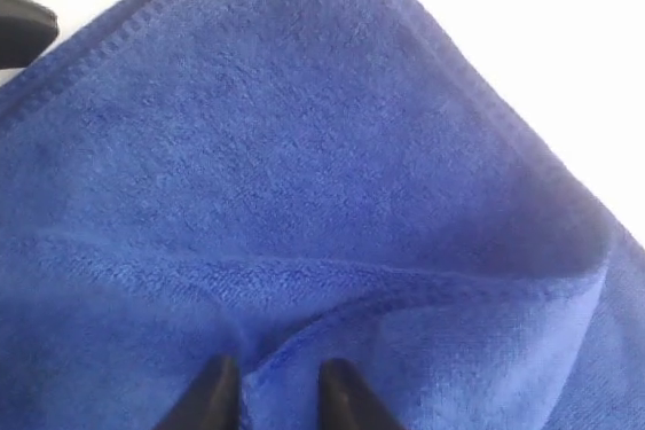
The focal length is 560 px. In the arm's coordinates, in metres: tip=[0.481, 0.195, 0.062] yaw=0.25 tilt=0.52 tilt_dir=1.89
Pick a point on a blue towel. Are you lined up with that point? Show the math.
Blue towel: at (284, 186)
Spot straight below the gripper: (276, 388)
Gap right in the picture ≈ 0.001 m
Gap up in the picture ≈ 0.059 m
Picture right, in the arm's axes = (cos(yaw), sin(yaw)) = (cos(0.25), sin(0.25)) = (0.969, 0.247)
Picture up, in the arm's axes = (-sin(yaw), cos(yaw)) = (-0.247, 0.969)
Move = gap right × picture right + gap up × picture up = 0.001 × (0.969, 0.247) + 0.059 × (-0.247, 0.969) = (-0.014, 0.057) m
New position = tip + move = (0.481, 0.195) + (-0.014, 0.057) = (0.467, 0.252) m
Distance to move = √((-0.014)² + 0.057²) = 0.059 m
Lined up (within 0.02 m)? 0.059 ≥ 0.02, so no
